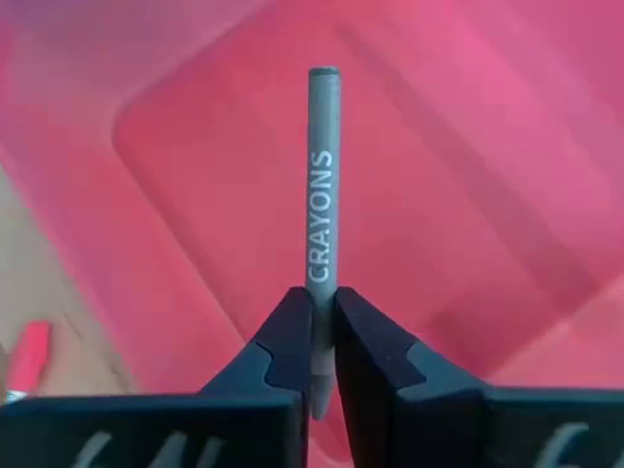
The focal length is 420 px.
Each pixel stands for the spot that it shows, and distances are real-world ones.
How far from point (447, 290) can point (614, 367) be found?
0.062m

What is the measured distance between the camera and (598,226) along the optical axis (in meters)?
0.157

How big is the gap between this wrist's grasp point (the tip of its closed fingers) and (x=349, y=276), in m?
0.046

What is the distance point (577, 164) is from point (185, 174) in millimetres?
146

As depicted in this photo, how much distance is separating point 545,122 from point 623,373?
93 millimetres

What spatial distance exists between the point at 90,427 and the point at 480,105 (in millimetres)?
165

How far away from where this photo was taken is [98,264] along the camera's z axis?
0.154 meters

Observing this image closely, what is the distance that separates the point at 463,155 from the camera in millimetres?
160

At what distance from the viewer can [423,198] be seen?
6.26 inches

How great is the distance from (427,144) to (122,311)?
12.9cm

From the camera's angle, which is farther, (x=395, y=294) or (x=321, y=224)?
(x=395, y=294)

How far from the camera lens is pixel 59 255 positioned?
0.525ft

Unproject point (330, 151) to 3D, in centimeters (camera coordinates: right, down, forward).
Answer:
(0.4, -1.9, 9.8)

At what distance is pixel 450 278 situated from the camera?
0.156 m

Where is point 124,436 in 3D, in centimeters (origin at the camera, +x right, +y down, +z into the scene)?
(-1.6, 1.7, 3.4)

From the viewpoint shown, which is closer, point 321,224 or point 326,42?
point 321,224

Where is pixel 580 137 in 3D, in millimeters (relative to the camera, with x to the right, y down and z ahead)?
(99, -36, 161)

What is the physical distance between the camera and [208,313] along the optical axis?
15.3 centimetres

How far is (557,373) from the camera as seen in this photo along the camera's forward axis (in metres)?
0.152

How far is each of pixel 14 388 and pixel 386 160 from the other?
0.530 ft

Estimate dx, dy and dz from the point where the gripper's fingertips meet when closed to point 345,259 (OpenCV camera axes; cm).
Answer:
(0.8, -1.0, 4.6)

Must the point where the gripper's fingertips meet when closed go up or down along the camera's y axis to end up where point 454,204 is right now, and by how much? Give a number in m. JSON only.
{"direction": "up", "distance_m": 0.030}

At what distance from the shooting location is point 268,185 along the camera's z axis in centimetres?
16.0

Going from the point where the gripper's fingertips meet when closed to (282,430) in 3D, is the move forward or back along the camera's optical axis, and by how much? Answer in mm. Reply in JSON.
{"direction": "back", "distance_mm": 75}
